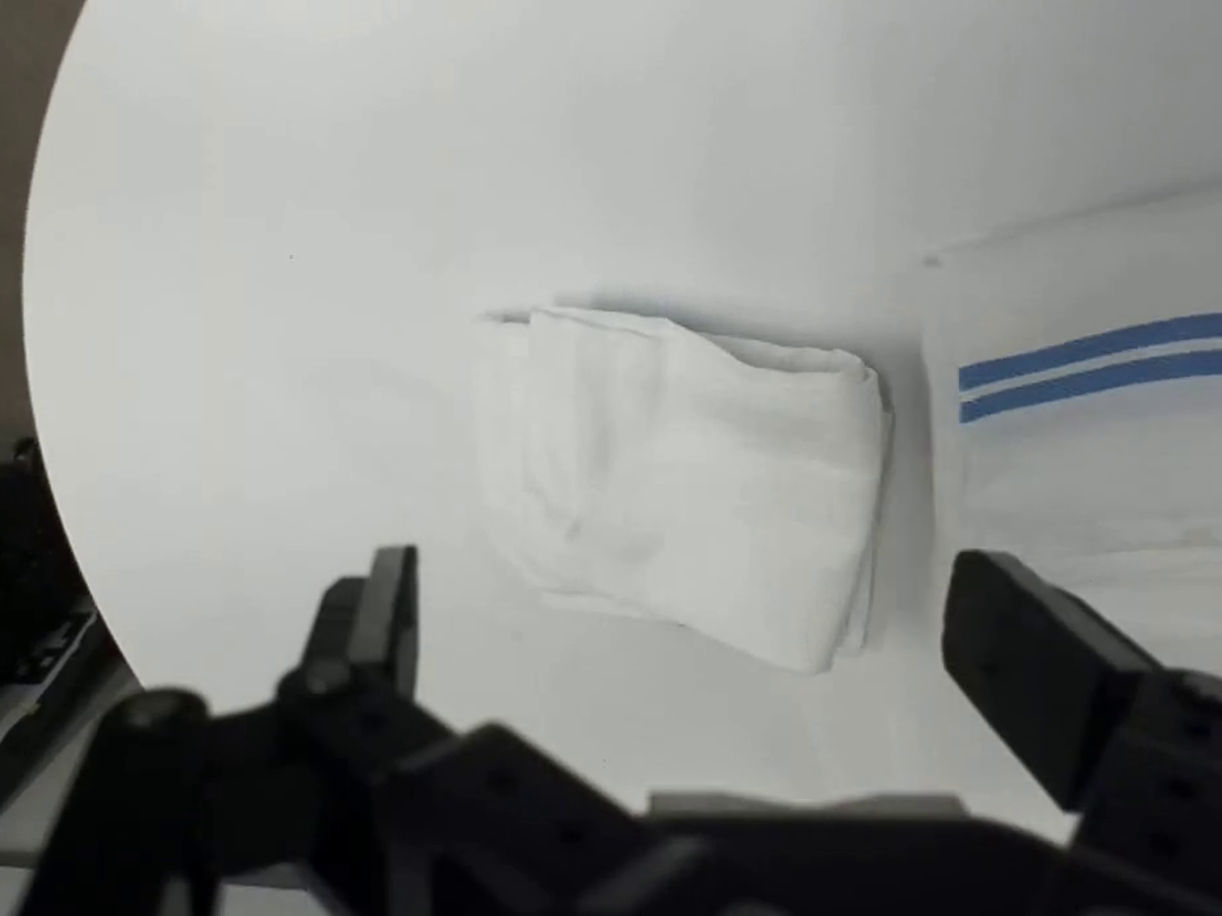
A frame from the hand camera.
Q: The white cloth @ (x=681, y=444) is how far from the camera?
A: 0.421 meters
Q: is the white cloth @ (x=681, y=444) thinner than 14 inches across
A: yes
